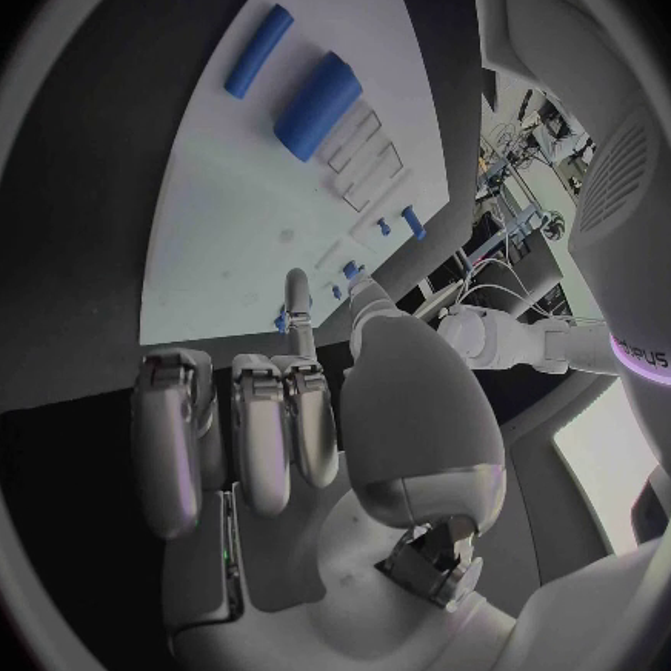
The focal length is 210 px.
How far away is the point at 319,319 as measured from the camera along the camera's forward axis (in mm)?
471

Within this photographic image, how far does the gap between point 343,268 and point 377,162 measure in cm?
17.3

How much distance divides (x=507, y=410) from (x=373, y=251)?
10.389 ft

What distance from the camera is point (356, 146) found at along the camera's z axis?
0.506ft

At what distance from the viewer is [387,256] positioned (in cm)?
40.3

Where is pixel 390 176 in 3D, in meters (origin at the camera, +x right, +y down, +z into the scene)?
(0.059, -0.138, 0.193)

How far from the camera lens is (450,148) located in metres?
0.22

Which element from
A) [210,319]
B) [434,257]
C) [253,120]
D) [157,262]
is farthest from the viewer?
[434,257]

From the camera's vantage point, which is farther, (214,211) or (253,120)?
(214,211)

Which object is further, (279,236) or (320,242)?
(320,242)

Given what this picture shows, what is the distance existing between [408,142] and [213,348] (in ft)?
1.25

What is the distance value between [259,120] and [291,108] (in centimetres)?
2.6

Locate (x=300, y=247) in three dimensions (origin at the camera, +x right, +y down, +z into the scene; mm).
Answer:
(-43, -88, 245)

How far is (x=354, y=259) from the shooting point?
34.1 centimetres

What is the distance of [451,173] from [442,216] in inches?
4.63

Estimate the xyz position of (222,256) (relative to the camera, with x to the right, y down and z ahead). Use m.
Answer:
(-0.110, -0.061, 0.178)

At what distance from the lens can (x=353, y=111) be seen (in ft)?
0.44

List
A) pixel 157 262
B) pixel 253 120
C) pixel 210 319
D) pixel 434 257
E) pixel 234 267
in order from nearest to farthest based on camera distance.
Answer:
pixel 253 120 < pixel 157 262 < pixel 234 267 < pixel 210 319 < pixel 434 257

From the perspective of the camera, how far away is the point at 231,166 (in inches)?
4.85

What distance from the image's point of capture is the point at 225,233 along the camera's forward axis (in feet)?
0.53

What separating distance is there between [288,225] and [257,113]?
103 mm

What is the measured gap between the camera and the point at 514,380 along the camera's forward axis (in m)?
2.21
